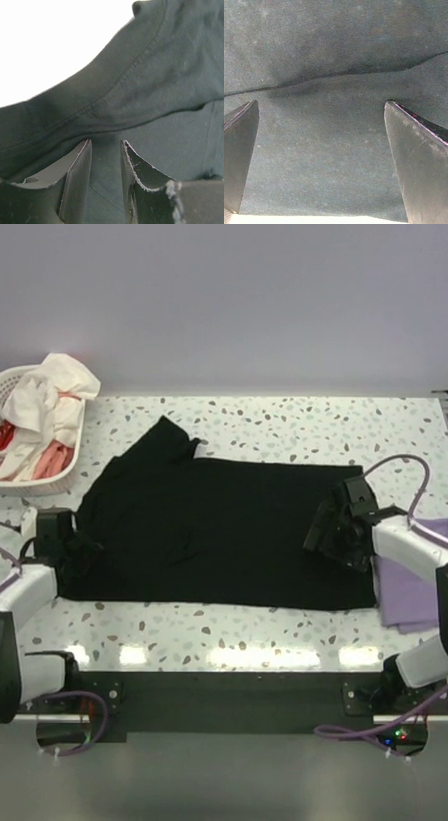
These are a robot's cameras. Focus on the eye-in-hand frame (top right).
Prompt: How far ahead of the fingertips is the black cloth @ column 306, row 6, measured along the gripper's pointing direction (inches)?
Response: 1.3 inches

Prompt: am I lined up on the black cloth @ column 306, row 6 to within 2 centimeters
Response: no

